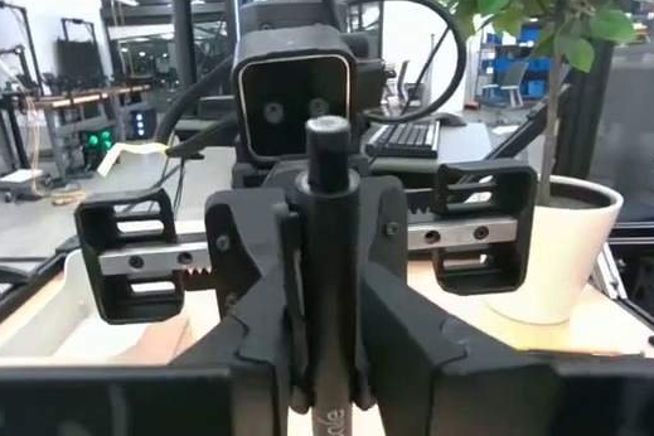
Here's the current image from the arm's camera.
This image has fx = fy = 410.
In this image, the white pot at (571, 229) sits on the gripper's right.
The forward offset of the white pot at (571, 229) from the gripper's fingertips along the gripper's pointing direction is 27 cm.
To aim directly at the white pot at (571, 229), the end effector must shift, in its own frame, down.
